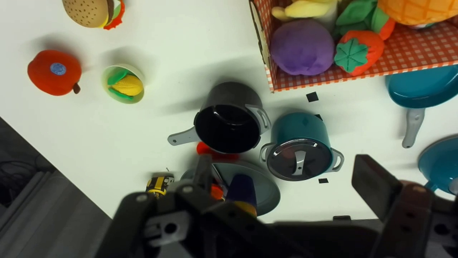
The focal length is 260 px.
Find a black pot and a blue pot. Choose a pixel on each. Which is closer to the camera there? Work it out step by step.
Black pot: pixel (231, 119), depth ≈ 52.3 cm
Blue pot: pixel (301, 157), depth ≈ 45.7 cm
Compare the depths: 45.7 < 52.3
Closer: blue pot
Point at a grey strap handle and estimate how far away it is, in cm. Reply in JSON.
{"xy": [415, 113], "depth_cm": 44.5}
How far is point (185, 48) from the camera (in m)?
0.450
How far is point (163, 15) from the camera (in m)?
0.416
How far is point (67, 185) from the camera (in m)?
1.981
